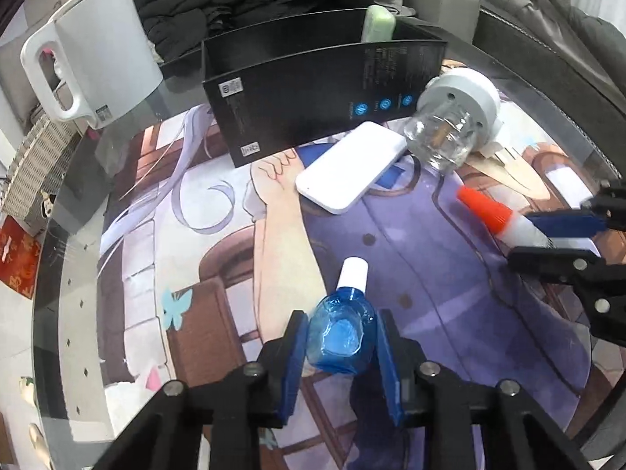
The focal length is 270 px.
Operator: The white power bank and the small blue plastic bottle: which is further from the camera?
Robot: The white power bank.
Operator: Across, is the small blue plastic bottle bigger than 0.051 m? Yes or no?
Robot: No.
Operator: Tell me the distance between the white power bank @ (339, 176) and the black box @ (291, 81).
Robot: 0.068 m.
